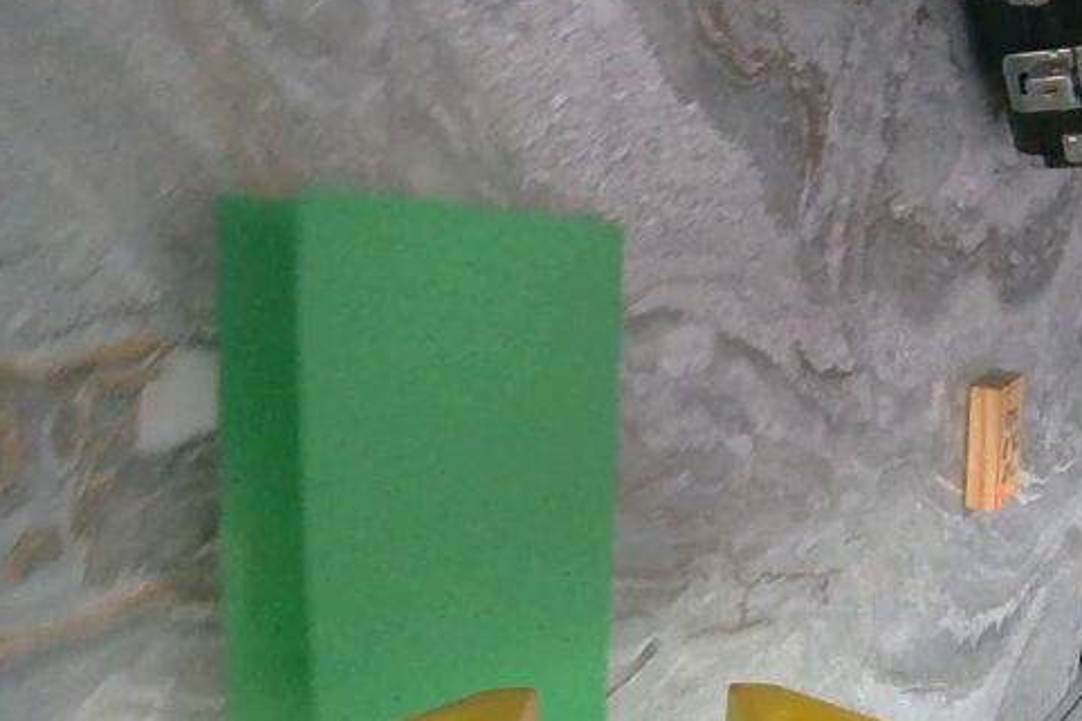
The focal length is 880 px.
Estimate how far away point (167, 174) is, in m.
0.143
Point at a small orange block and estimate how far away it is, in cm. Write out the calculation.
Pixel: (993, 443)
Edge pixels: (990, 511), (997, 375)
Size in pixels = sqrt((997 - 990)**2 + (511 - 375)**2) = 136 px
Actual size ~ 6.3 cm
Distance = focal length * actual size / size in pixels = 880 * 6.3 / 136 = 40.8 cm
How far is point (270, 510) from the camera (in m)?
0.158
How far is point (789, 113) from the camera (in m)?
0.263
